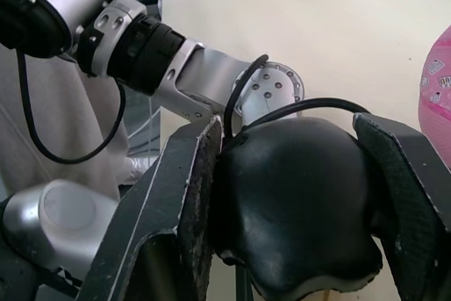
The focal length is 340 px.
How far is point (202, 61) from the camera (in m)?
0.277
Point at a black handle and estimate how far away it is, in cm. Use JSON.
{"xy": [298, 222], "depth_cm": 6.8}
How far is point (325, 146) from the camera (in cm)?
7.9
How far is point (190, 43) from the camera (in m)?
0.273
